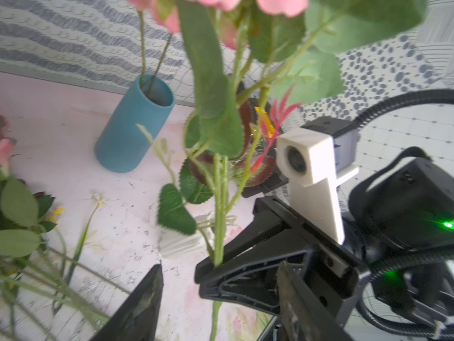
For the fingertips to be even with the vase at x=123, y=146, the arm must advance 28 centimeters.
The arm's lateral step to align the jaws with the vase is 19 centimeters left.
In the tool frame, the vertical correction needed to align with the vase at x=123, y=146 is 5 centimeters down.
